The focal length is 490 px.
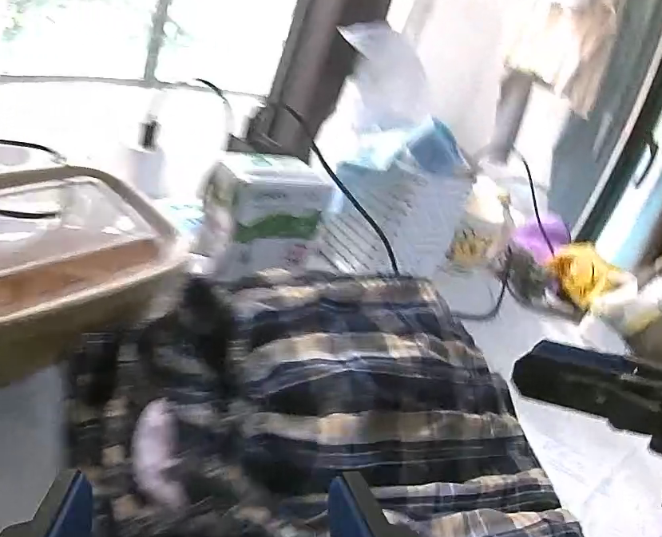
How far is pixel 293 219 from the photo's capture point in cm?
32.0

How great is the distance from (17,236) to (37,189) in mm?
50

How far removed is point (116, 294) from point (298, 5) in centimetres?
36.7

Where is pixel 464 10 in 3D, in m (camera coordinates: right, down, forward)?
(0.670, -1.187, 1.980)

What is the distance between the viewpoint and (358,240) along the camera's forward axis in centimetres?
43.1

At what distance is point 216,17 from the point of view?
1.779 metres

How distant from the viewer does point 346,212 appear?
42.4 centimetres

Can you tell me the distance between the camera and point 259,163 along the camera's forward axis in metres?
0.301

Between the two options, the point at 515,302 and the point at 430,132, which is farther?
the point at 515,302

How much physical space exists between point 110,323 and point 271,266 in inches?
4.62

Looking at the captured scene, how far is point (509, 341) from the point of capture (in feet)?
1.505

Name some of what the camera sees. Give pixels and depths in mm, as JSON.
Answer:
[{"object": "tan lidded container", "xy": [24, 261], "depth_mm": 209}]

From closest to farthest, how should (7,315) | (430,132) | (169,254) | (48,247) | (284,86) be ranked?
1. (7,315)
2. (48,247)
3. (169,254)
4. (430,132)
5. (284,86)

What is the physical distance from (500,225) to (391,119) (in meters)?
0.185

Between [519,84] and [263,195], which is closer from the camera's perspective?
[263,195]

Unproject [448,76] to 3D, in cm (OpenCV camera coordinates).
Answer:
(59.4, -91.9, 217.6)

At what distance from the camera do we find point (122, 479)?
0.598 feet

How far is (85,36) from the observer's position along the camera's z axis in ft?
5.047
